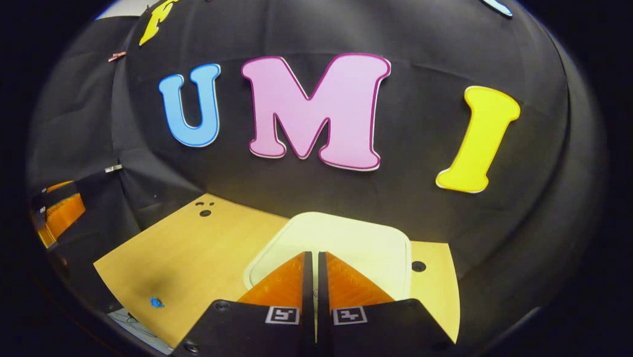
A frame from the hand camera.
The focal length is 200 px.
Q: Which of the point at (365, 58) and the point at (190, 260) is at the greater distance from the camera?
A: The point at (190, 260)
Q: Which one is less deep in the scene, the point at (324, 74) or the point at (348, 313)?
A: The point at (348, 313)
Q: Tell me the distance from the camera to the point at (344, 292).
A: 9.0 cm
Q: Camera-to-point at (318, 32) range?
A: 30.4 cm
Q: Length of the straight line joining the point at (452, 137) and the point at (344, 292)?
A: 41.5 cm
